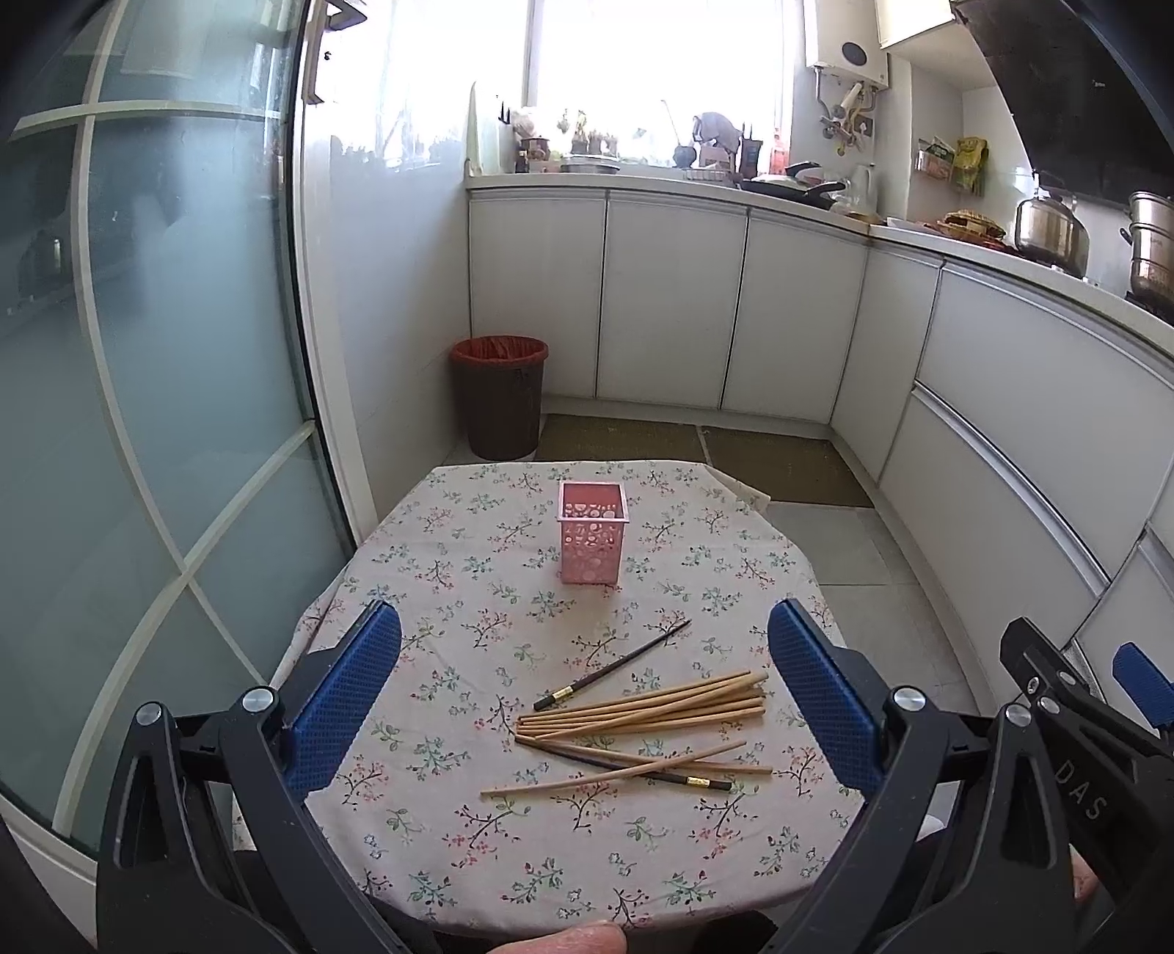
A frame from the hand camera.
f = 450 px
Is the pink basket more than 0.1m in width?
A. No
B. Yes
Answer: A. No
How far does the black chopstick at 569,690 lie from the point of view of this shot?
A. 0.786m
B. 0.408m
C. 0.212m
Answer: B. 0.408m
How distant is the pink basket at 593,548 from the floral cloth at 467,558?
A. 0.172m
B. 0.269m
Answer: A. 0.172m
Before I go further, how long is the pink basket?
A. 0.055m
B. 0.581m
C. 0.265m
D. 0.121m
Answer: D. 0.121m
